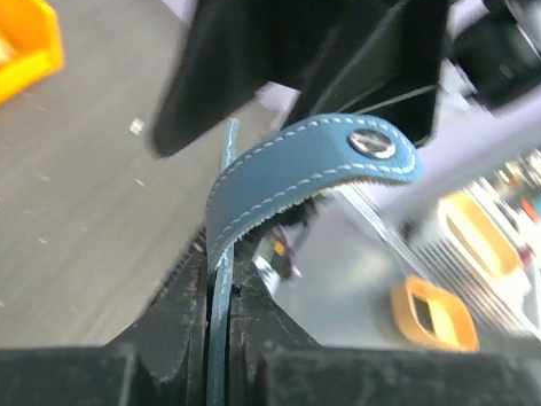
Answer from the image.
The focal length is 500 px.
- The surface at column 344, row 353 or the surface at column 393, row 101: which one is nearer the camera?
- The surface at column 344, row 353.
- What's the depth to the surface at column 354, row 48 in cm? Round it. Don't use digits.
- Sixteen centimetres.
- Tell me the distance from the camera to the surface at column 394, row 337. Answer in cm. Round it. Don't use digits.
- Eighty-four centimetres.
- Check the photo: how much farther is the surface at column 422, row 232 than the surface at column 79, row 41 in cm? Round it. Don't use digits.
- Thirty-four centimetres.
